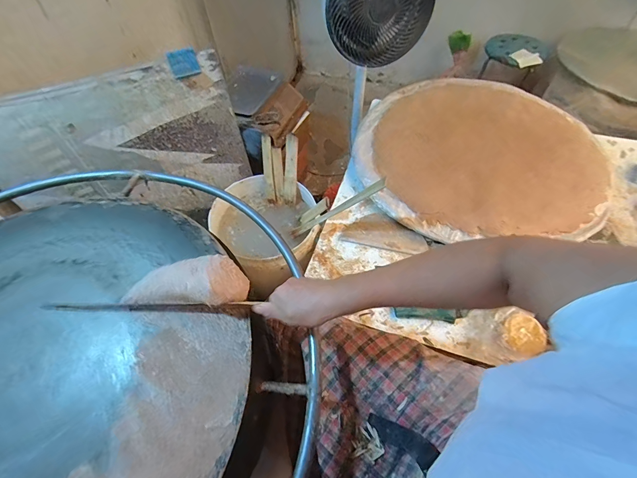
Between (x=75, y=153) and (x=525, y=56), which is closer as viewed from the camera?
(x=75, y=153)

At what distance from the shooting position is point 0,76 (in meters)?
0.75

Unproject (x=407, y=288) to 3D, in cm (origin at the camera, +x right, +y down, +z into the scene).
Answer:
(11.0, 6.1, 38.0)

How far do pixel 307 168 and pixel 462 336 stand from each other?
4.536 feet

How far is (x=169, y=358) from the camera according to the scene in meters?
0.44

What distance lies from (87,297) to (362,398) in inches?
18.54

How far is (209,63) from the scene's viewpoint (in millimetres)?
770

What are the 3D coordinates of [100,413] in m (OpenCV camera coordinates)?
(-0.287, 0.230, 0.403)

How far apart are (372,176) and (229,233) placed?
1.374 ft

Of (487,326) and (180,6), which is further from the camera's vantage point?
(180,6)

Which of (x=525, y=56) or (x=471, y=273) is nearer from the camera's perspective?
(x=471, y=273)

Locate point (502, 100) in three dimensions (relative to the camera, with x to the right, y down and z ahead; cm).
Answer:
(59.0, -44.3, 98.3)

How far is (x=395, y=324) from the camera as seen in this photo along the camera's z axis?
0.65 meters

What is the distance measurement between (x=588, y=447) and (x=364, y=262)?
555mm

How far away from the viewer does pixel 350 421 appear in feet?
1.59

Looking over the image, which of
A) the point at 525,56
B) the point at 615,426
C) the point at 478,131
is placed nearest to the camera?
the point at 615,426

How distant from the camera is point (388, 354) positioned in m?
0.53

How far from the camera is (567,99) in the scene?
1492 mm

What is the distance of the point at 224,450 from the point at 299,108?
4.320ft

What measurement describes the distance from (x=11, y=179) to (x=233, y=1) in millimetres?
1292

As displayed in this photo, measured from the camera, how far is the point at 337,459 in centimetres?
46.0

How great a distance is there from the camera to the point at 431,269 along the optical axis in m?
0.37

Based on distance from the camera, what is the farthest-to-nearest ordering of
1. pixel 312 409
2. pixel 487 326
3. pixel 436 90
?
pixel 436 90, pixel 487 326, pixel 312 409
